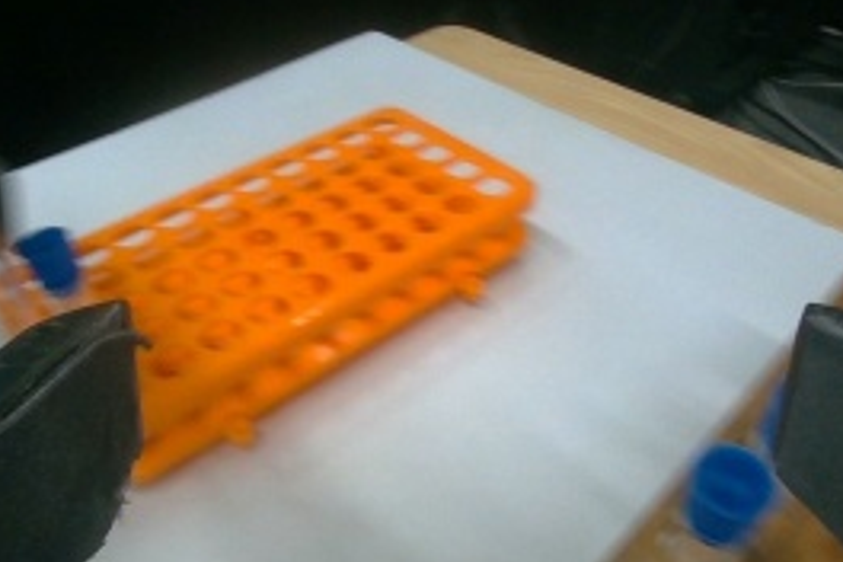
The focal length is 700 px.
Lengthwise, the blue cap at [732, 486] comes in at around 2 centimetres.
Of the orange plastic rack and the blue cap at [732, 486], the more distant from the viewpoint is the orange plastic rack.
